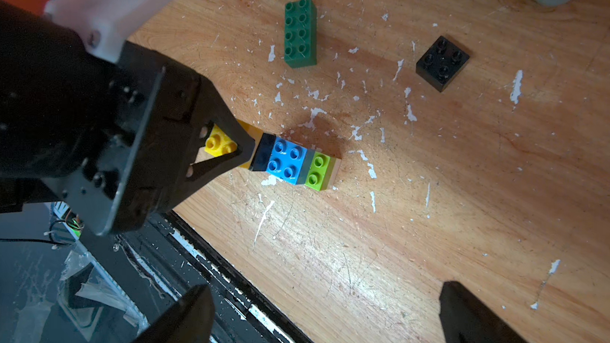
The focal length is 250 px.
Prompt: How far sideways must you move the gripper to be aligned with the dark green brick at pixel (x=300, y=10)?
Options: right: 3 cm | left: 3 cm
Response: left: 3 cm

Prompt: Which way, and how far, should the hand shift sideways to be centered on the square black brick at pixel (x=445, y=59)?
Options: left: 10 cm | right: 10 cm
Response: right: 10 cm

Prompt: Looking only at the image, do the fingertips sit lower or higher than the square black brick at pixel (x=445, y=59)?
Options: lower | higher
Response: lower

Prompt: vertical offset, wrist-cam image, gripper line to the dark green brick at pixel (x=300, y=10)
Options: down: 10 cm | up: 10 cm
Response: up: 10 cm

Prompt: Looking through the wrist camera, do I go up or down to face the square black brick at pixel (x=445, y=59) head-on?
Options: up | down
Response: up

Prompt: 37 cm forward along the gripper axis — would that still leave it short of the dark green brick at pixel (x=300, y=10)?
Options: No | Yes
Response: No

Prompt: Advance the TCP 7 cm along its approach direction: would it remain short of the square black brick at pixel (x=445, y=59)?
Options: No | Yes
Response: Yes

